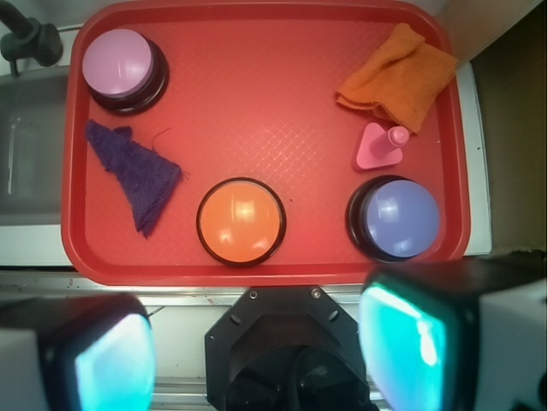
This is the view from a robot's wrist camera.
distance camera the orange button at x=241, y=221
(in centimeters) Roughly 24.3 centimeters.
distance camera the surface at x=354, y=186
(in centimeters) Roughly 28.0 centimeters.
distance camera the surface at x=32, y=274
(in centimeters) Roughly 26.5 centimeters.
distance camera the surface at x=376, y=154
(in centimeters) Roughly 26.6 centimeters.
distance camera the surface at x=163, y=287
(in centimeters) Roughly 26.4 centimeters.
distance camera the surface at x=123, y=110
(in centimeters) Roughly 26.9 centimeters.
